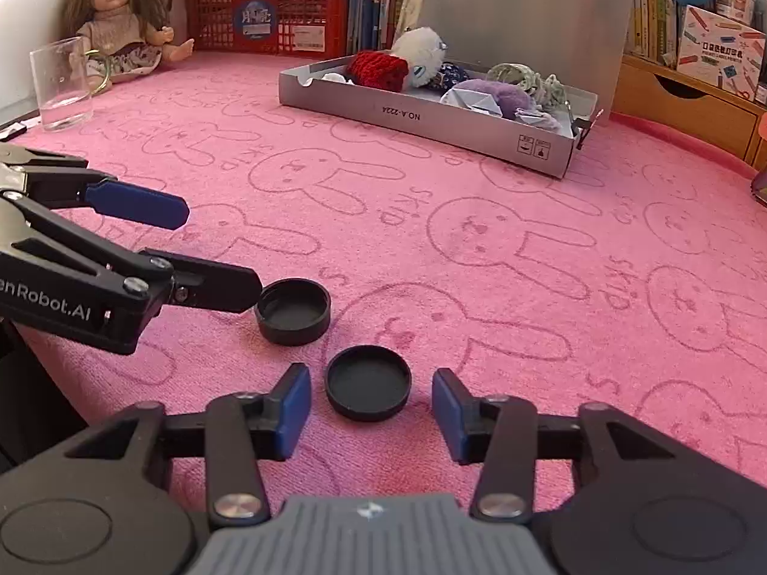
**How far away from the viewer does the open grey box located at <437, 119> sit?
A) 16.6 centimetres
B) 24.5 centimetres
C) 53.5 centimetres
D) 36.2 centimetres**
D

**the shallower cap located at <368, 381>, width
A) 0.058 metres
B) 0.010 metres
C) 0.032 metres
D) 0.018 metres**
C

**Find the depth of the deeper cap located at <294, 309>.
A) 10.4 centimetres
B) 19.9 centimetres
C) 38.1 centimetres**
B

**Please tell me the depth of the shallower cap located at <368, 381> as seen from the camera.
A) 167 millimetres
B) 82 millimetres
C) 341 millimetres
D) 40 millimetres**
A

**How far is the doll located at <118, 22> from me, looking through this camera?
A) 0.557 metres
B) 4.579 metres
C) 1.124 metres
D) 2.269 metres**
A

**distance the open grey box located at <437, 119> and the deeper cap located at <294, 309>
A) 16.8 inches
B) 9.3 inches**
B

